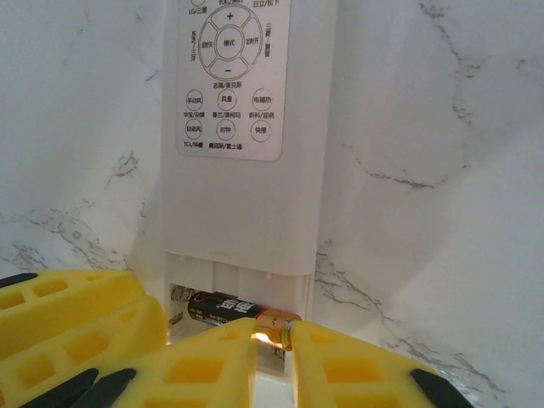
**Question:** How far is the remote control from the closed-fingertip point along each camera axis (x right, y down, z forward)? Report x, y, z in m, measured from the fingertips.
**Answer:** (-0.008, -0.037, 0.004)

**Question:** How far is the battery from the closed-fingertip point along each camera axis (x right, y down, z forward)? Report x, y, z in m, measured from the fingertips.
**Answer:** (-0.018, -0.003, 0.015)

